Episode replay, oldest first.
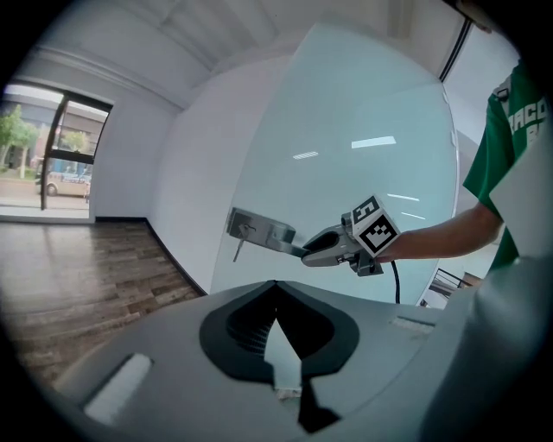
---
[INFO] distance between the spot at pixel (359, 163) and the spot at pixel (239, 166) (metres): 0.746
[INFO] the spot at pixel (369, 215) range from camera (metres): 0.171
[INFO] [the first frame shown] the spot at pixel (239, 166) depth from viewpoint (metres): 0.875
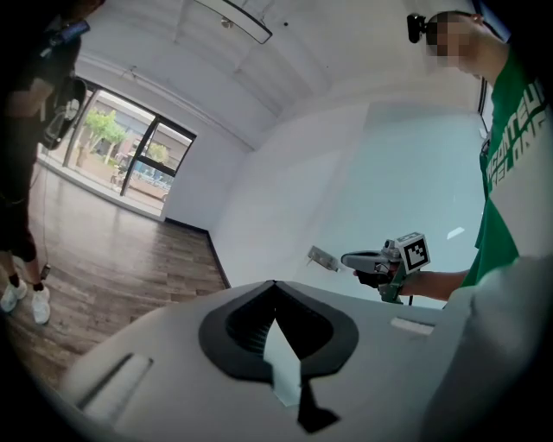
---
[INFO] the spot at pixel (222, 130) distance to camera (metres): 2.122
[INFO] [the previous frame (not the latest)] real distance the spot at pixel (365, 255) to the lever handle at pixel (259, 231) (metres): 0.228
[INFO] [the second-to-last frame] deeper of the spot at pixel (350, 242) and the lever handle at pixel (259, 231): lever handle at pixel (259, 231)
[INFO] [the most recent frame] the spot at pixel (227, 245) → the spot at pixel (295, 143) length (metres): 1.631
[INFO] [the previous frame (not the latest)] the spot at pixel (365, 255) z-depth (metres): 0.196
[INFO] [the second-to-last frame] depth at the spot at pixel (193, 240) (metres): 1.084
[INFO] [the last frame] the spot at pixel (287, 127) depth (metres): 1.795
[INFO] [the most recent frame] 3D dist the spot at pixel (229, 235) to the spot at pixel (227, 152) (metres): 1.683
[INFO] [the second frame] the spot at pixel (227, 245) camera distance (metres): 1.768
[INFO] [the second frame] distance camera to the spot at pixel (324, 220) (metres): 0.833
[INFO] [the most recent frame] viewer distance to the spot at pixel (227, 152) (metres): 2.345
